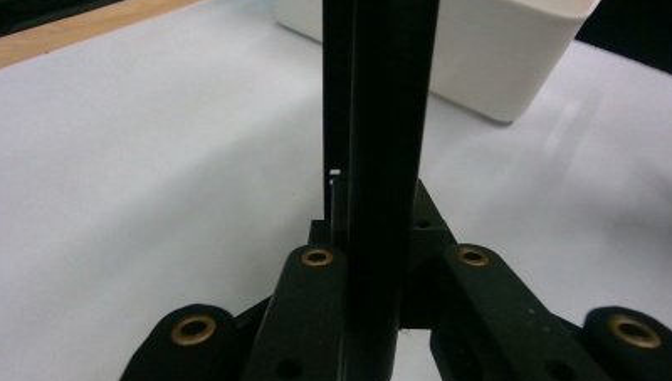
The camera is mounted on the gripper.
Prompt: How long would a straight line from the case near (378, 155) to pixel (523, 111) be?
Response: roughly 0.273 m

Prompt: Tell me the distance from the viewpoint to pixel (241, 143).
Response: roughly 0.265 m

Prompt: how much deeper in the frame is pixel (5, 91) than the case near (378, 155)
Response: roughly 0.216 m

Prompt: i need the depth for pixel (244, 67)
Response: roughly 0.328 m

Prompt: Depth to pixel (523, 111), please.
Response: roughly 0.292 m

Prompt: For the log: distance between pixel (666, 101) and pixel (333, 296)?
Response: roughly 0.442 m

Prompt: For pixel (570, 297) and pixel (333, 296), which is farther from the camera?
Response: pixel (570, 297)

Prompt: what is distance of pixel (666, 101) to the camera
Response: roughly 0.349 m

